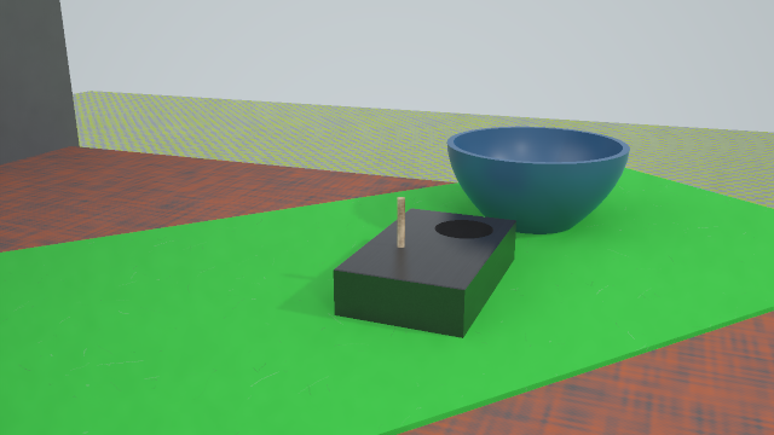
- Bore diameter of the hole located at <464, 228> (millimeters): 37 mm
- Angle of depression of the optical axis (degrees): 18 deg
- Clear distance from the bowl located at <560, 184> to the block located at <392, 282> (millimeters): 28 mm
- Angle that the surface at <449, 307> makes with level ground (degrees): 90 deg
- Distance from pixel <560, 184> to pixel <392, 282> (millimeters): 165 mm
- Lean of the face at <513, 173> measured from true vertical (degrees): 10 deg
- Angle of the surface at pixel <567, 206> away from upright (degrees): 32 deg
